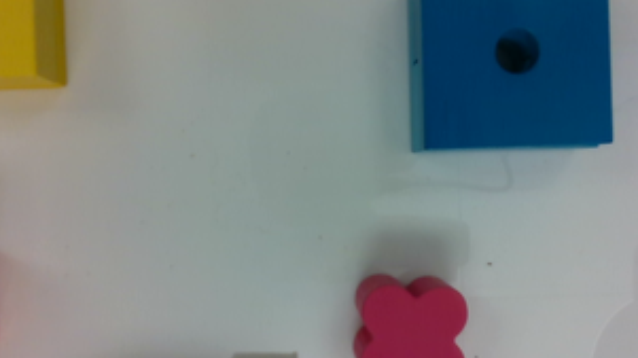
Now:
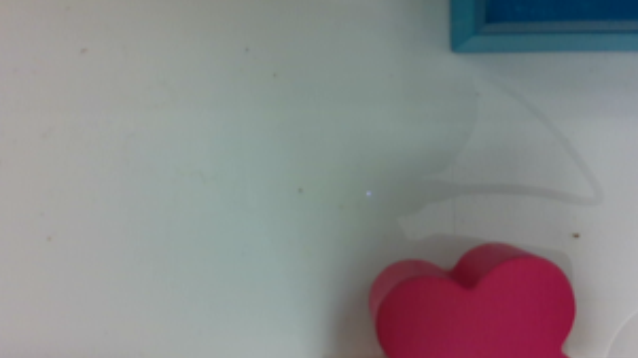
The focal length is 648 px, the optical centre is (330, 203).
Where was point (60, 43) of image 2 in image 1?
[177, 152]
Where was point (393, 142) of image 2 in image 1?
[376, 210]
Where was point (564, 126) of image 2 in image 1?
[481, 200]
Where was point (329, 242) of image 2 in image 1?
[337, 270]
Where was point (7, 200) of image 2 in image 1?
[146, 245]
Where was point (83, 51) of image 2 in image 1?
[191, 157]
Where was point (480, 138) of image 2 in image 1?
[429, 207]
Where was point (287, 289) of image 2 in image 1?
[311, 299]
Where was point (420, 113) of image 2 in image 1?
[393, 192]
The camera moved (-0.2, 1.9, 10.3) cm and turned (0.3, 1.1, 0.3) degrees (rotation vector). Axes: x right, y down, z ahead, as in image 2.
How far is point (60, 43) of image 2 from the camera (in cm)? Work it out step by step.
Match in image 1: (177, 152)
Lens distortion: small
Corrected for the turn = (177, 152) rotated by (-0.3, -1.1, -0.3) degrees = (164, 156)
Disparity in y = 156 - 43 = 113 px
Pixels from centre = 156 - 203 = -47 px
Depth = (focal length · move down - pixels from centre · move ahead) / disparity = (648 · 1.9 - (-47) · 10.3) / 113 = (1231.2 - (-484.1)) / 113 = 1715.3 / 113 = 15.2 cm
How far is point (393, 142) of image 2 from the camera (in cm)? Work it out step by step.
Match in image 1: (376, 210)
Lens distortion: small
Corrected for the turn = (376, 210) rotated by (-0.3, -1.1, -0.3) degrees = (364, 213)
Disparity in y = 213 - 142 = 71 px
Pixels from centre = 213 - 203 = 10 px
Depth = (focal length · move down - pixels from centre · move ahead) / disparity = (648 · 1.9 - 10 · 10.3) / 71 = (1231.2 - 103) / 71 = 1128.2 / 71 = 15.9 cm
